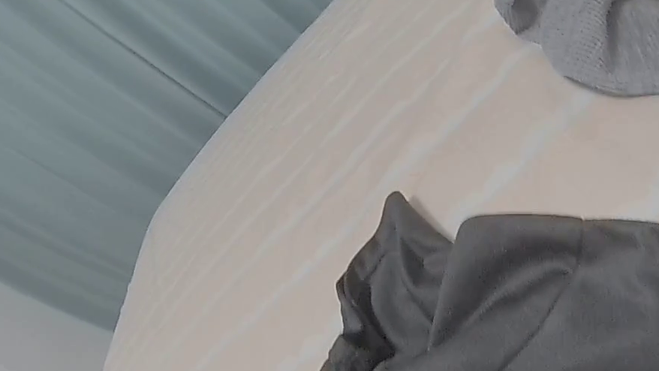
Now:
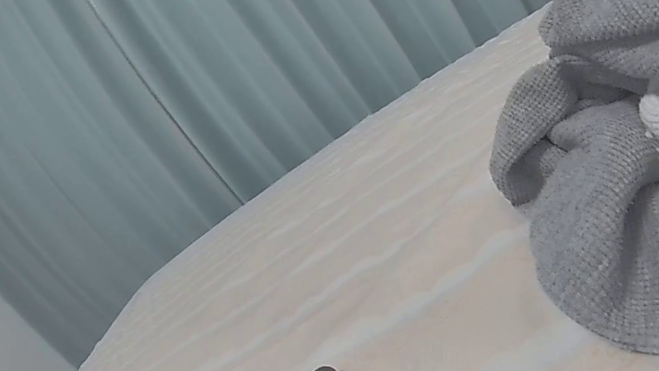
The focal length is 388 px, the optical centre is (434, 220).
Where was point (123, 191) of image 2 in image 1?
[101, 141]
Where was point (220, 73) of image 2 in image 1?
out of view
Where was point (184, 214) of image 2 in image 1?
[171, 143]
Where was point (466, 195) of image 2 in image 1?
[473, 36]
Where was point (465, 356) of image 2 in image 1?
[513, 132]
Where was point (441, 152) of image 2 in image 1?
[434, 10]
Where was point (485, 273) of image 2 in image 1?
[509, 82]
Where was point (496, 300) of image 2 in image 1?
[524, 95]
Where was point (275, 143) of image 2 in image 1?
[243, 51]
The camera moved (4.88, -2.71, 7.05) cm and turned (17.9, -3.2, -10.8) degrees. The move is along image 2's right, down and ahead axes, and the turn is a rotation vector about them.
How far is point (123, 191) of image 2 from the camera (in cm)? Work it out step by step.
In image 1: (101, 141)
Lens distortion: too large to triangulate
Depth by eye ≈ 133.3 cm
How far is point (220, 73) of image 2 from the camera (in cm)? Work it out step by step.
In image 1: out of view, so can't triangulate
Depth by eye ≈ 119.3 cm
